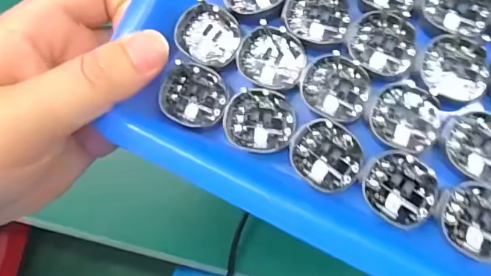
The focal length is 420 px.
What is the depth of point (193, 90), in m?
0.171
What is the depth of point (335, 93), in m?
0.171
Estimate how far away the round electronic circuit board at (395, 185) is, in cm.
16.0
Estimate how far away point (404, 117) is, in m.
0.165
